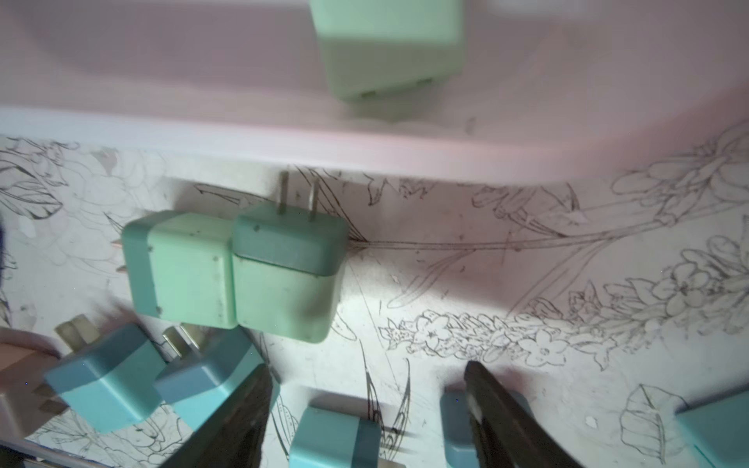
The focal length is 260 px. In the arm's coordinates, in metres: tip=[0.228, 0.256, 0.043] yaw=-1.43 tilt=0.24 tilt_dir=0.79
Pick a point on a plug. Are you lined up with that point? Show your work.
Plug: at (102, 377)
Where the gripper would land: (381, 317)
Gap right in the image ≈ -0.136 m
Gap up in the image ≈ -0.028 m
Image right, in the arm's axes = (cos(yaw), sin(yaw)) = (cos(-1.43), sin(-1.43)) = (0.140, -0.990)
Image up, in the arm's axes = (-sin(yaw), cos(yaw)) = (0.990, 0.140)
Move = gap right × image right + gap up × image up = -0.136 × (0.140, -0.990) + (-0.028) × (0.990, 0.140) = (-0.047, 0.131) m
New position = tip + move = (0.228, 0.256) + (-0.047, 0.131) = (0.181, 0.387) m
Length of the move = √((-0.047)² + 0.131²) = 0.139 m
Lined up (within 0.02 m)? 0.139 ≥ 0.02, so no
